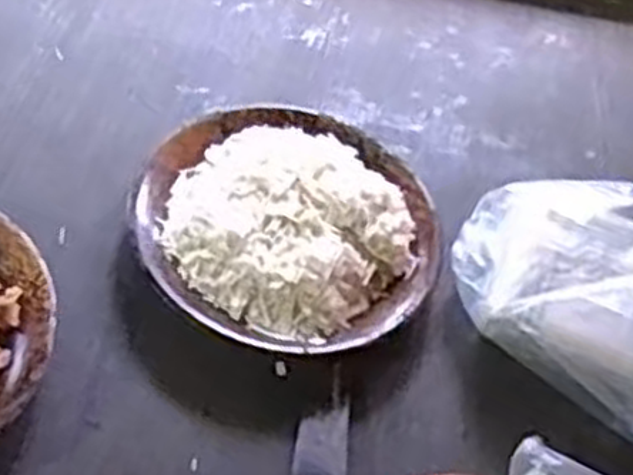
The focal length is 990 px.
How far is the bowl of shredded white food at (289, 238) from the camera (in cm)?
61.5
